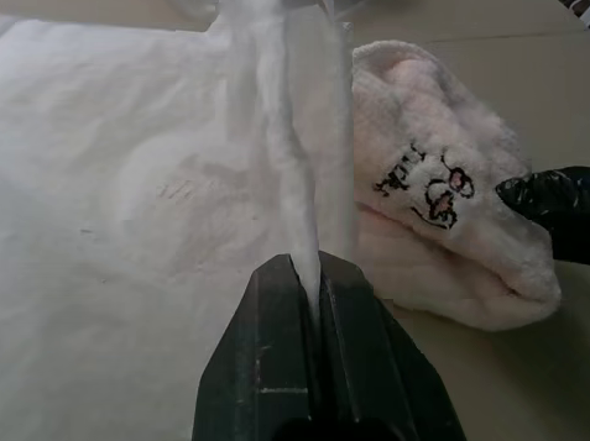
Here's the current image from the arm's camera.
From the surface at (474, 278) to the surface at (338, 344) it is 16.6 centimeters.
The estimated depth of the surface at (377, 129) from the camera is 20.6 centimeters.
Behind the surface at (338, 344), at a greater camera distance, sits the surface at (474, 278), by 15.0 centimeters.
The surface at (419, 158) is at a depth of 20.8 centimeters.
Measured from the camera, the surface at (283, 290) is 7.3 centimeters away.
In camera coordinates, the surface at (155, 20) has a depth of 28.8 centimeters.
